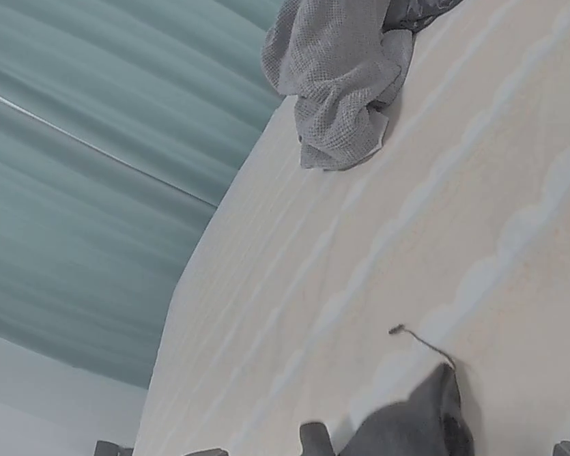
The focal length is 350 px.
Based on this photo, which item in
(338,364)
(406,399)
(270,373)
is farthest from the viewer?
(270,373)

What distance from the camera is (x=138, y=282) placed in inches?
82.06

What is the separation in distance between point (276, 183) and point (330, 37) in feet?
1.024

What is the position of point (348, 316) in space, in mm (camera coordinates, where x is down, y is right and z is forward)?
(54, 38, 210)

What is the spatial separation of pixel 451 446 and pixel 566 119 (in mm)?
146

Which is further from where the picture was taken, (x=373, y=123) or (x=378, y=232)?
(x=373, y=123)

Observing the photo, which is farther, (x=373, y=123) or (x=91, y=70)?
(x=91, y=70)

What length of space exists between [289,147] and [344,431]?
0.556 meters

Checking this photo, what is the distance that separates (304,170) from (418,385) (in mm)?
369

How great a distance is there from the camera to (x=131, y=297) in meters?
2.153

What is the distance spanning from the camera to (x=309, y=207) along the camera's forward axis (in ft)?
1.225

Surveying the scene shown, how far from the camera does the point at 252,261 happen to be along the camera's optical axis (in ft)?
1.668

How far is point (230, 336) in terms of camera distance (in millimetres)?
447

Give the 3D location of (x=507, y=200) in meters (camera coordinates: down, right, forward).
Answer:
(-0.015, 0.096, 0.135)

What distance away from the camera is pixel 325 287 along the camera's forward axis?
255mm

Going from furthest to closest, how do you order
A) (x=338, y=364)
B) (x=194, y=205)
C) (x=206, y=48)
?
(x=194, y=205)
(x=206, y=48)
(x=338, y=364)

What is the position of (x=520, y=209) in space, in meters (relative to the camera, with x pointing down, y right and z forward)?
(-0.010, 0.097, 0.126)

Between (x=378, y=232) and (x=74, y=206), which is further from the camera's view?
(x=74, y=206)

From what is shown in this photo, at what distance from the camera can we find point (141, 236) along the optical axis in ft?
6.300

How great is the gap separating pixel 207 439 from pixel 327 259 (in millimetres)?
271

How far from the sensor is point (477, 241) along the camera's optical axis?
0.141m

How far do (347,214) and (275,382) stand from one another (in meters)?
0.145

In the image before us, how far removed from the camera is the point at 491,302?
0.119 metres
